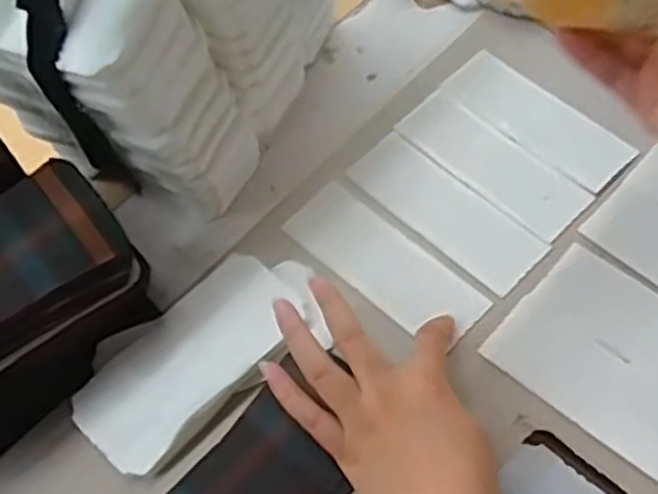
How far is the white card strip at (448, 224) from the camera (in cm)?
53.1
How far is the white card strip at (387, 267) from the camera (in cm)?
50.9
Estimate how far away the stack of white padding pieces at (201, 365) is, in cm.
47.3
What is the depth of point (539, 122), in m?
0.559
